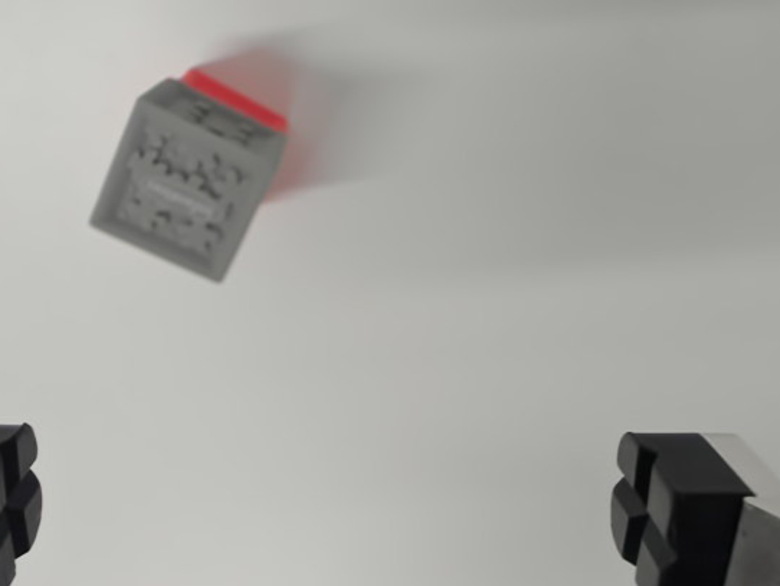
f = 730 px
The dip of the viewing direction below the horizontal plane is 66°.
